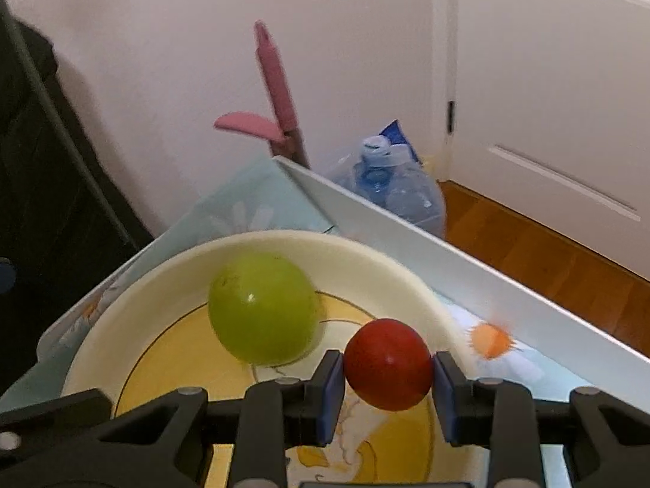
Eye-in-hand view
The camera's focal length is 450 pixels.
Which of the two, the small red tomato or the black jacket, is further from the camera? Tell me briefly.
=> I'd go with the black jacket.
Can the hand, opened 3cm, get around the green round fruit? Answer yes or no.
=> No.
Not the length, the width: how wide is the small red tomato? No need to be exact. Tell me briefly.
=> 3cm, roughly.
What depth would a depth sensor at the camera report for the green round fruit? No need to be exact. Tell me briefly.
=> Around 19cm.
